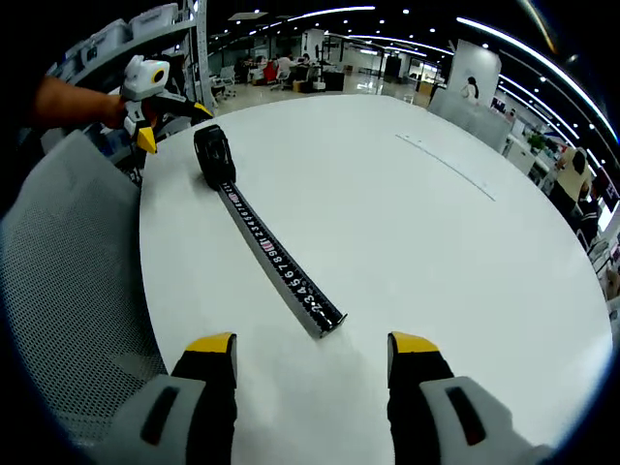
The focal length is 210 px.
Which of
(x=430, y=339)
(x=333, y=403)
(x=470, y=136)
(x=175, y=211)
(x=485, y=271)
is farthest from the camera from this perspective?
(x=470, y=136)

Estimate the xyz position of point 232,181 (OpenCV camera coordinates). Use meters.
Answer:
(-0.116, -0.083, 0.269)

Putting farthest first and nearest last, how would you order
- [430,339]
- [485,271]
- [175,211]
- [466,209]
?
[466,209] → [175,211] → [485,271] → [430,339]

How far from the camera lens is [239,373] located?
0.131 m

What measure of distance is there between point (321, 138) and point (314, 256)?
0.966ft

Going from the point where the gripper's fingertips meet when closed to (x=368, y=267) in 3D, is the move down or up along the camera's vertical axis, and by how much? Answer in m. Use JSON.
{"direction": "up", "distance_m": 0.033}

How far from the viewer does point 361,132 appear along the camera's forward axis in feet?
1.408

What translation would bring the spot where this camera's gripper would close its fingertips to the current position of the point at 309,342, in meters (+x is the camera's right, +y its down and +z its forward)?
(-0.007, 0.022, 0.027)

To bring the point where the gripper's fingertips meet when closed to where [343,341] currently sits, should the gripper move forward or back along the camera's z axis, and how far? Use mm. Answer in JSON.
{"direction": "forward", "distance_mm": 27}

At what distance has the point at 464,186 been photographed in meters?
0.317

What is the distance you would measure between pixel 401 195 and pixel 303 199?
0.144 meters

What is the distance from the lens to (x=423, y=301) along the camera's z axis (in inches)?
6.88

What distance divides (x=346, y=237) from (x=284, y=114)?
46.8 centimetres

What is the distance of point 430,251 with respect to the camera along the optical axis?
21.4 centimetres

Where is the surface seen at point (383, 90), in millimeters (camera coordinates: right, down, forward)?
(1721, -3664, 3838)

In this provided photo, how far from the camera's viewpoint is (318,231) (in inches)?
8.94

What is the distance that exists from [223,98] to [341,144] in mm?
4870

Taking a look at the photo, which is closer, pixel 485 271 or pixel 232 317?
pixel 232 317

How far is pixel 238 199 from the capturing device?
246 millimetres

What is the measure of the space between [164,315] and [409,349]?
0.208 meters

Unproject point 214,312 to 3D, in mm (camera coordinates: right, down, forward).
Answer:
(-90, 66, 163)

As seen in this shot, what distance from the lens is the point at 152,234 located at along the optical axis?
21.6cm

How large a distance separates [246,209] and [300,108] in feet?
1.657

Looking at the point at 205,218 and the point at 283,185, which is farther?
the point at 283,185

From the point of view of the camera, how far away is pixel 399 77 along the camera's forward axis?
4208 mm

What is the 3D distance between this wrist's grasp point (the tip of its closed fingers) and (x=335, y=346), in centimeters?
3.8

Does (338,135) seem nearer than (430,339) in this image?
No
